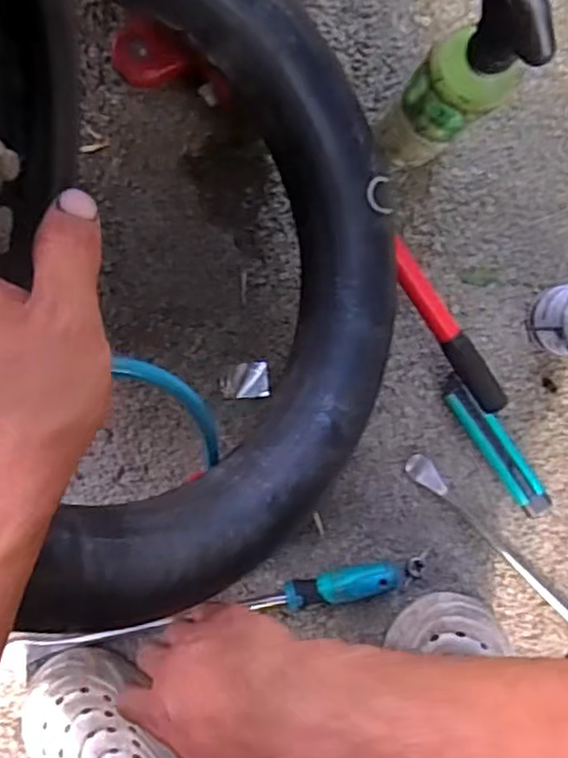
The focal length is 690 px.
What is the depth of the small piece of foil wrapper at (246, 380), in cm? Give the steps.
Edges: (221, 380), (270, 380)
Real size parallel to the image plane ~ 4.6 cm
Size in the image = 270 - 221 = 49 px
Distance from the camera = focal length * real size / size in the image = 690 * 4.6 / 49 = 64.8 cm
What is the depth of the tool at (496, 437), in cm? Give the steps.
Edges: (447, 376), (542, 512)
Real size parallel to the image plane ~ 15.6 cm
Size in the image = sqrt((542 - 447)**2 + (512 - 376)**2) = 166 px
Distance from the camera = focal length * real size / size in the image = 690 * 15.6 / 166 = 64.8 cm
